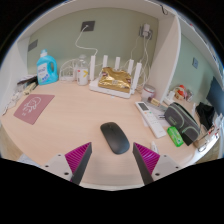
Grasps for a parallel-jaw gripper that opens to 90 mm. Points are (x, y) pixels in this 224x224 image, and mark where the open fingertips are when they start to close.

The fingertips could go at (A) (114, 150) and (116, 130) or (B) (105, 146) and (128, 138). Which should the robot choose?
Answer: B

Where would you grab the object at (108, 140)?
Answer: [[102, 144], [128, 137]]

